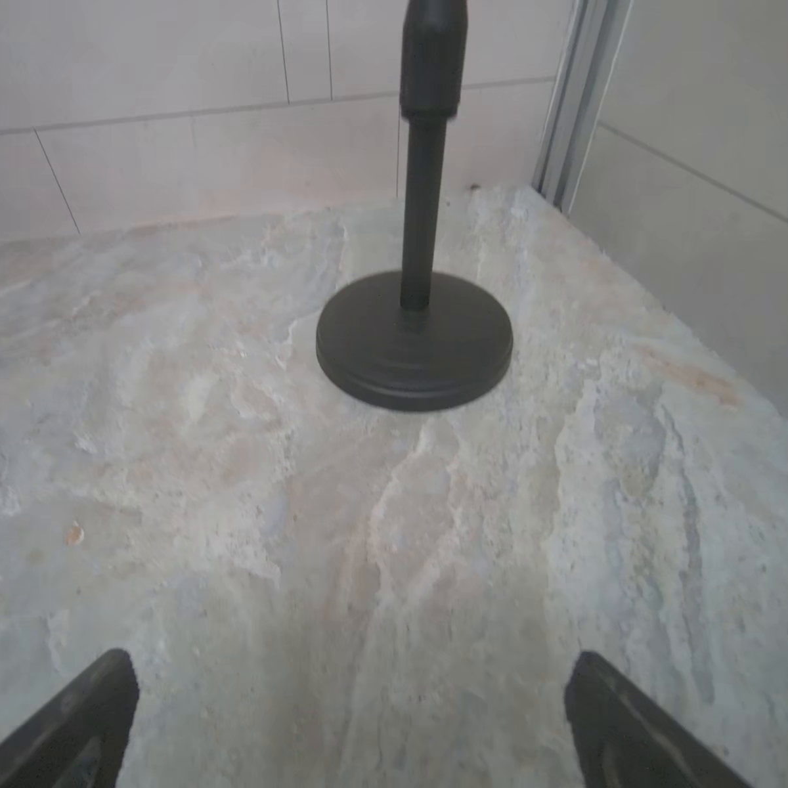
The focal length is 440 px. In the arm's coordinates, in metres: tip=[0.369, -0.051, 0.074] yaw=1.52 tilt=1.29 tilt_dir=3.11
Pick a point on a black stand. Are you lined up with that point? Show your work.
Black stand: at (414, 341)
Where the gripper would land, going straight down: (360, 751)
Gap right in the picture ≈ 0.033 m
Gap up in the picture ≈ 0.171 m
Picture right, in the arm's axes = (cos(yaw), sin(yaw)) = (cos(1.52), sin(1.52)) = (0.051, 0.999)
Picture up, in the arm's axes = (-sin(yaw), cos(yaw)) = (-0.999, 0.051)
Move = gap right * picture right + gap up * picture up = 0.033 * (0.051, 0.999) + 0.171 * (-0.999, 0.051) = (-0.169, 0.042) m
Goal = tip + move = (0.369, -0.051) + (-0.169, 0.042) = (0.200, -0.009) m
Distance to move = sqrt((-0.169)^2 + 0.042^2) = 0.174 m
Lined up (within 0.02 m)? 0.174 >= 0.02, so no
